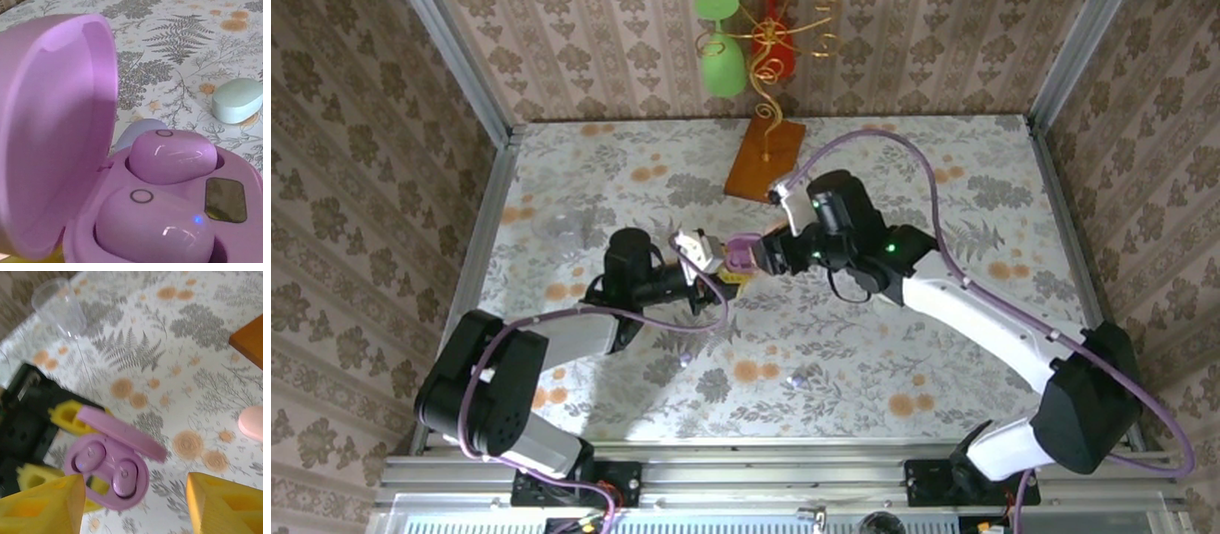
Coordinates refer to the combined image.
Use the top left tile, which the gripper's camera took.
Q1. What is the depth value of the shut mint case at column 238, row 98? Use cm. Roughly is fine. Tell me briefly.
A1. 35 centimetres or so.

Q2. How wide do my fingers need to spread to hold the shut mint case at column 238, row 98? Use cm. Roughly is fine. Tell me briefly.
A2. Probably around 5 centimetres.

